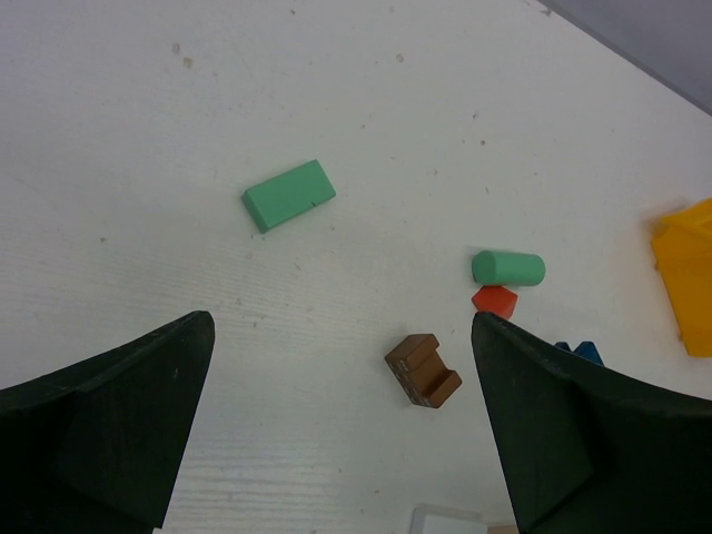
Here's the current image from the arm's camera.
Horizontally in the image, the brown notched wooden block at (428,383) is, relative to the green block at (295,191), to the right.
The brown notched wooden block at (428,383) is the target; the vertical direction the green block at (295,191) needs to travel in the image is down.
